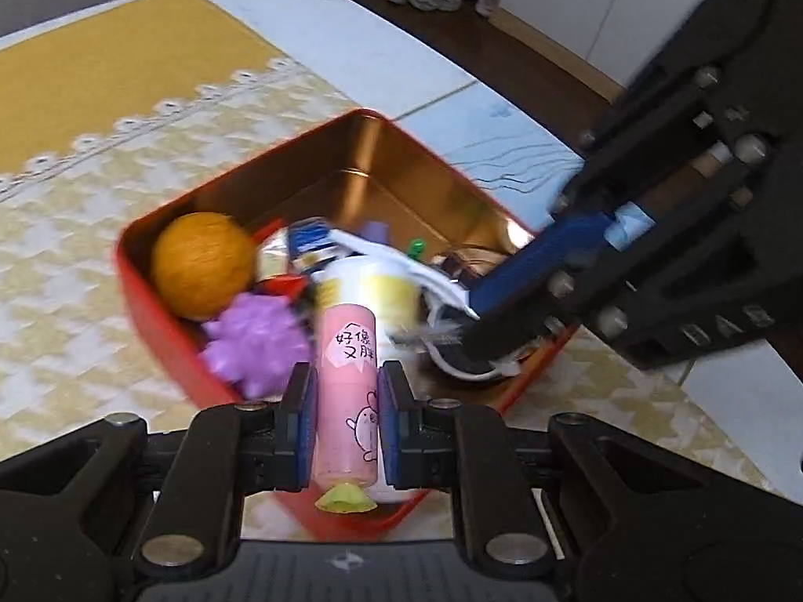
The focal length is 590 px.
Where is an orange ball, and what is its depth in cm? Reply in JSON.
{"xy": [201, 257], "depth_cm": 27.5}
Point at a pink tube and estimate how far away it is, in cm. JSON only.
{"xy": [349, 328], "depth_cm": 16.9}
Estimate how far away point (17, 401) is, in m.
0.27
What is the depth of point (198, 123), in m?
0.42
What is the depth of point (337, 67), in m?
0.50
